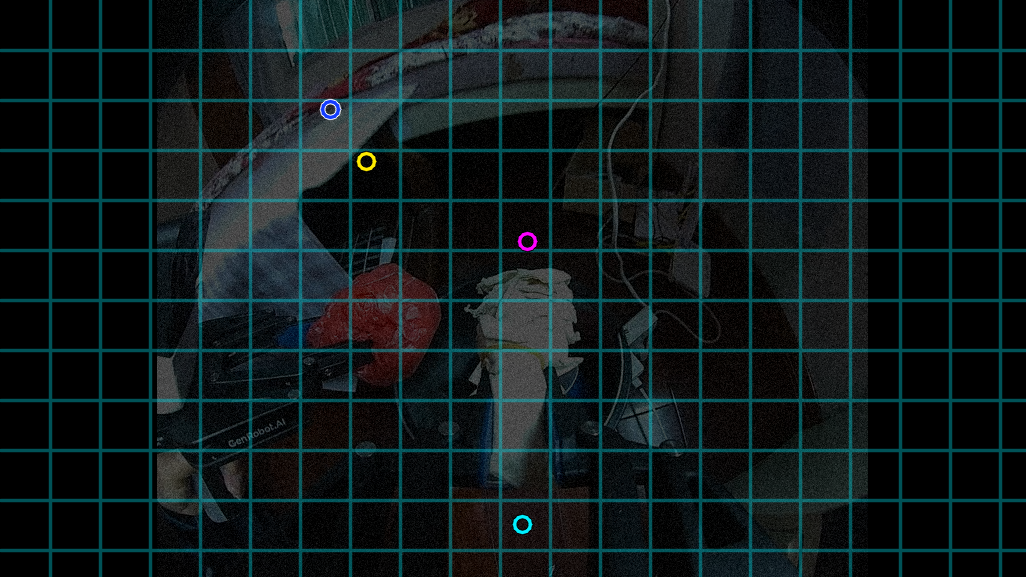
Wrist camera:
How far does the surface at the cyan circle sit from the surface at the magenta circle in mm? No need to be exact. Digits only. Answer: 629
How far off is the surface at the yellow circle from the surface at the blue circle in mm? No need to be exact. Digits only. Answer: 205
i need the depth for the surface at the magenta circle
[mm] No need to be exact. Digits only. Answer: 688
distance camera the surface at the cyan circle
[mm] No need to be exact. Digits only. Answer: 345
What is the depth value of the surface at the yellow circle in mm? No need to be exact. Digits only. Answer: 615
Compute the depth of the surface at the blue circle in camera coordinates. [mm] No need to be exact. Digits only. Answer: 456
